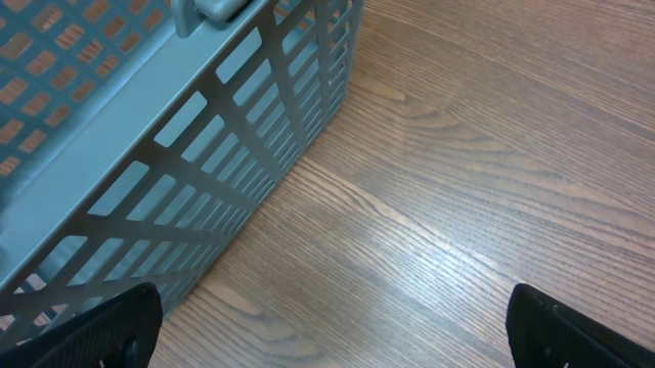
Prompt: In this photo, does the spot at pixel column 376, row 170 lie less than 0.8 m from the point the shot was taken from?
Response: yes

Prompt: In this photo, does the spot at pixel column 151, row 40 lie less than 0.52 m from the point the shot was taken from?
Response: yes

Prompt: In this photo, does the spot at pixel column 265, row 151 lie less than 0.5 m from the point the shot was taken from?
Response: yes

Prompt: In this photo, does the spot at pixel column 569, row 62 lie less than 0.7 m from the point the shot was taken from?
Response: yes

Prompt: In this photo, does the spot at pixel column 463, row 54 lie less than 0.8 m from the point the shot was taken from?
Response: yes

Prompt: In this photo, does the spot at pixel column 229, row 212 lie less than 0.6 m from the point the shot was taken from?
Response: yes

